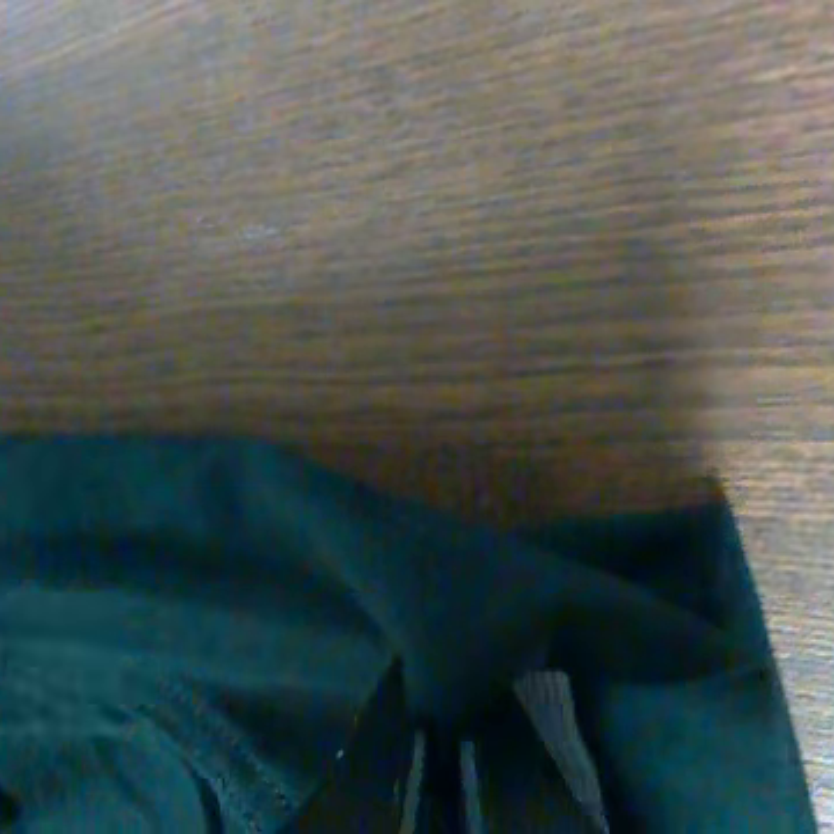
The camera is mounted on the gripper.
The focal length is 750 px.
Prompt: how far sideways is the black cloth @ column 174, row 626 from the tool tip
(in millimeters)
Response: left by 69mm

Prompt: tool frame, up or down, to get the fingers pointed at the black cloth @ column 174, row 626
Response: down

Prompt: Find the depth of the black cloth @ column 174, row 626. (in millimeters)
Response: 191mm

